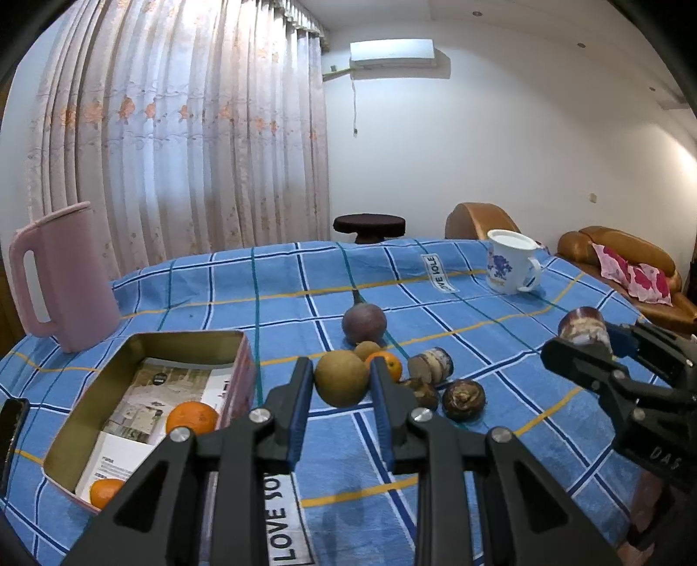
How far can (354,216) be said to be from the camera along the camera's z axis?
2292mm

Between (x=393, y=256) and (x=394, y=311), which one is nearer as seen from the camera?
(x=394, y=311)

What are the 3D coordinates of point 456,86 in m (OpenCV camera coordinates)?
(1.098, -2.011, 1.760)

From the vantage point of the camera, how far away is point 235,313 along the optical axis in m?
0.36

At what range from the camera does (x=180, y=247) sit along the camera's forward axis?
1.10m

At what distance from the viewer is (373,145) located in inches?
88.37

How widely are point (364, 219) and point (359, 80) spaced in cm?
148.0

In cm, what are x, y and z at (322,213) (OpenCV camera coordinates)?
(-17.3, -78.9, 241.6)

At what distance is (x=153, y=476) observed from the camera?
0.153 feet

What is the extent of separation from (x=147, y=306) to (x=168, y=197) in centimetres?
89.9

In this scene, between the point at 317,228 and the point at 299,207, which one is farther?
the point at 317,228

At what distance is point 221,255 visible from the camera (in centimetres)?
43.2

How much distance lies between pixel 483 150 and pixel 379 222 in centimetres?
130.4

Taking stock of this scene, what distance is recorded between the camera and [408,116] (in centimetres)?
202.6

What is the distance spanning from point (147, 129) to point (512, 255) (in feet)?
4.34

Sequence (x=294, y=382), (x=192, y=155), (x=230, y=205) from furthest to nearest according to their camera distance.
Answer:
(x=230, y=205) → (x=192, y=155) → (x=294, y=382)

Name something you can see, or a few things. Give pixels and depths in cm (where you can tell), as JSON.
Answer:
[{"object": "purple round fruit", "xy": [364, 323], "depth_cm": 27.6}, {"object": "lidded white mug", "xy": [512, 261], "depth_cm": 37.6}, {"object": "smaller brown fruit", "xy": [368, 348]}, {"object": "round tan-brown fruit", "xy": [342, 378], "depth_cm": 11.1}, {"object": "blue checked cloth", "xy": [499, 412], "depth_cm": 18.8}, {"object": "open tin box", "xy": [238, 375], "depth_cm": 19.3}]

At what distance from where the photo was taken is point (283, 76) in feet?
4.87
